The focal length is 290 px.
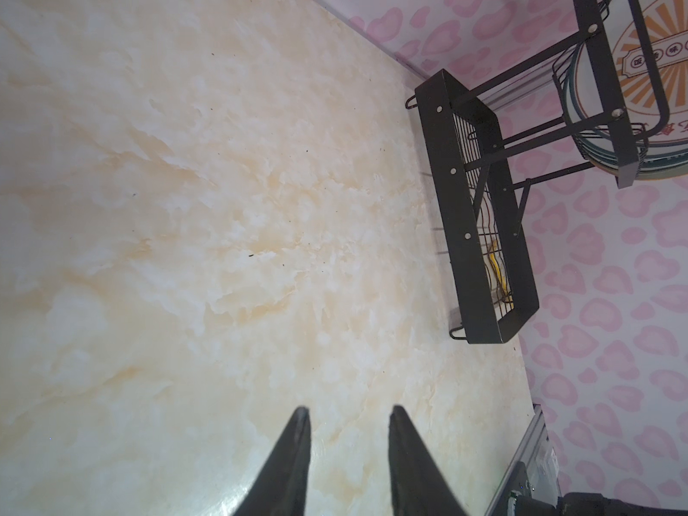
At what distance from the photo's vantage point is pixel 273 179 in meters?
0.277

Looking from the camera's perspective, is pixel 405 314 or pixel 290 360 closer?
pixel 290 360

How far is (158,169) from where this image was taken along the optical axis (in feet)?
0.686

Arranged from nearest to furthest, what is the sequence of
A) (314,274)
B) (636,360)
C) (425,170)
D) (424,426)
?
1. (314,274)
2. (424,426)
3. (425,170)
4. (636,360)

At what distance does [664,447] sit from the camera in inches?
22.86

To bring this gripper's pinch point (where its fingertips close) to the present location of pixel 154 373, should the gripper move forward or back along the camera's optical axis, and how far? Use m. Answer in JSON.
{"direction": "forward", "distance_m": 0.093}

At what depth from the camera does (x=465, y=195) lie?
426 millimetres

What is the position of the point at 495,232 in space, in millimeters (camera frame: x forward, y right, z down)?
(636, 336, -52)

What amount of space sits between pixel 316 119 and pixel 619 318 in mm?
744

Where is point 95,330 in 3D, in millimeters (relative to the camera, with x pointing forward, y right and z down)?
(171, -145, 40)

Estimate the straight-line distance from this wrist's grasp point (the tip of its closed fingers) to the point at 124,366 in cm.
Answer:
15.8

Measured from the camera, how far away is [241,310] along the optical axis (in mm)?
234

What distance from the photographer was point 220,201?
23.7 centimetres

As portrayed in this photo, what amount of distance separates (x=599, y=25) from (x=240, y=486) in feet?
1.802

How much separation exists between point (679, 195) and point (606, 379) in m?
0.383

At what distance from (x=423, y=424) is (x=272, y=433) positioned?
0.734ft

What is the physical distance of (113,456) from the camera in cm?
16.7

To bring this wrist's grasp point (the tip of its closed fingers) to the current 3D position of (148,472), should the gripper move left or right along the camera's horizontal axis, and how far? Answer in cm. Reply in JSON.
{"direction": "left", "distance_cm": 11.9}

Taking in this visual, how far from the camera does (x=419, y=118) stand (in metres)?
0.522

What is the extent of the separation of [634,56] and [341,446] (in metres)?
0.487

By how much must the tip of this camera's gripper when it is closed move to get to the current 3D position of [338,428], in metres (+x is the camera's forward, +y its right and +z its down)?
(0.185, -0.006, 0.103)

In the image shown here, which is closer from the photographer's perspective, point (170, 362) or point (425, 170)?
point (170, 362)

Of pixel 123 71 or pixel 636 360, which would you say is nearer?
pixel 123 71

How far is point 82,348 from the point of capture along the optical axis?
166 mm

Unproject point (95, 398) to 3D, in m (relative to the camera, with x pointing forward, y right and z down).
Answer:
(0.166, -0.141, 0.075)

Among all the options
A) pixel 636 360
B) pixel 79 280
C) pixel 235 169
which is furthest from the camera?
pixel 636 360

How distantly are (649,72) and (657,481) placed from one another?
0.759 metres
